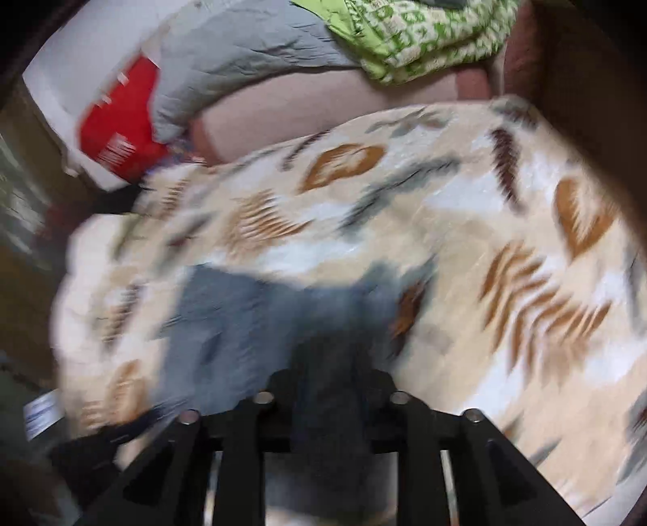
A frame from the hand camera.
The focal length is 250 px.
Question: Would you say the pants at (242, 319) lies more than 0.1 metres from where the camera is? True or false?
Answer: true

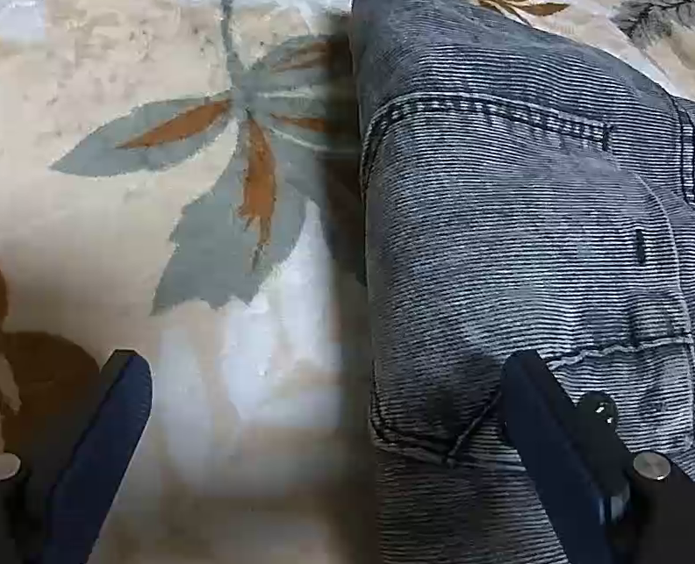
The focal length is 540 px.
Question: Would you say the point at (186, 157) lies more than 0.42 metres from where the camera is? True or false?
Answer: false

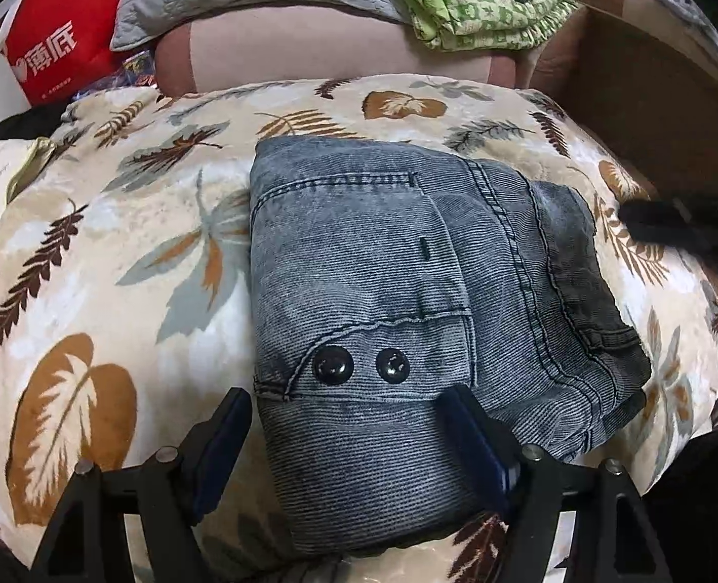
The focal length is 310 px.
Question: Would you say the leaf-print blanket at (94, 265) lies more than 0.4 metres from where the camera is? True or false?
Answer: false

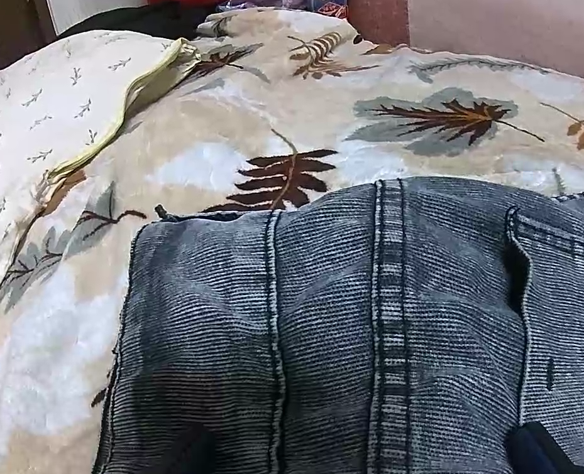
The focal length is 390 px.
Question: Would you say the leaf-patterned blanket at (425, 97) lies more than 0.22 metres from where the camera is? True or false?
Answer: true

